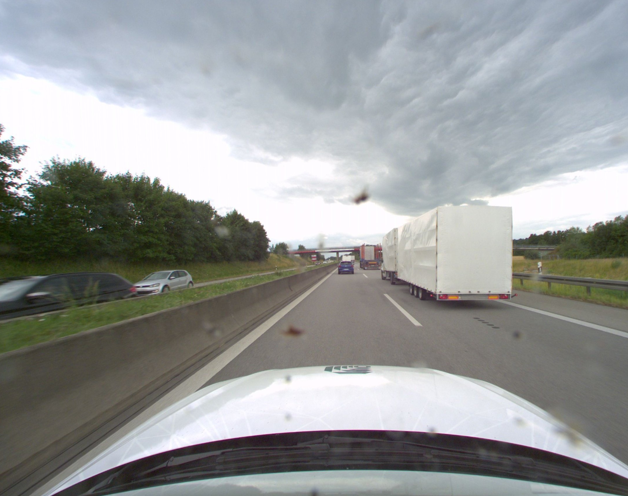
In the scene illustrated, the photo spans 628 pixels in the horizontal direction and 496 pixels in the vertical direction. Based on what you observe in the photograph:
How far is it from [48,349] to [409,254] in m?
10.8

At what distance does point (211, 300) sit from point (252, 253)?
59.7 m

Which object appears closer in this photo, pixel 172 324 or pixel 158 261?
pixel 172 324

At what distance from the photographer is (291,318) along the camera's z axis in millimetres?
7529

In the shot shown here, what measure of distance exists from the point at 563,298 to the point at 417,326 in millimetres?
7381

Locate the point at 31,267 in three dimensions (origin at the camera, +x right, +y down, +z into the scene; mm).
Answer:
(-19767, 1458, 22283)

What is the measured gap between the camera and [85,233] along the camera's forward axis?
24828 mm

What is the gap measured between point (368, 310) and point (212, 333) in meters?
4.60

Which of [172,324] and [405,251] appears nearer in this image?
[172,324]

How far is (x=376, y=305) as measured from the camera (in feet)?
29.5

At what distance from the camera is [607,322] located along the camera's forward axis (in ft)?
18.6

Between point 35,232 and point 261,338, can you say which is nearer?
point 261,338

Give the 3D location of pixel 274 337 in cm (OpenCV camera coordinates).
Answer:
(-78, 179, 580)

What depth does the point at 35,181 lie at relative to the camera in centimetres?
2468

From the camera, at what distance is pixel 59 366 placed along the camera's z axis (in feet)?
9.08

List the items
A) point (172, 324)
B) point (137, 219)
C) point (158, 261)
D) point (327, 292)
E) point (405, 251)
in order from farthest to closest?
point (158, 261) > point (137, 219) > point (327, 292) > point (405, 251) > point (172, 324)

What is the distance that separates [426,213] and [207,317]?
7.11m

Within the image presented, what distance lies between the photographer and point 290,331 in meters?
6.10

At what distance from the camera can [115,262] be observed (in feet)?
101

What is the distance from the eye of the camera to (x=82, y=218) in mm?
24842

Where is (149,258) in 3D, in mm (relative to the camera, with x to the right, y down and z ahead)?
(-18815, 1245, 35055)

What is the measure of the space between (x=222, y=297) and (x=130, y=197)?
100 ft

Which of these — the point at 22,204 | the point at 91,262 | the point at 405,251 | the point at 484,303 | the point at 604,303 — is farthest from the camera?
the point at 91,262
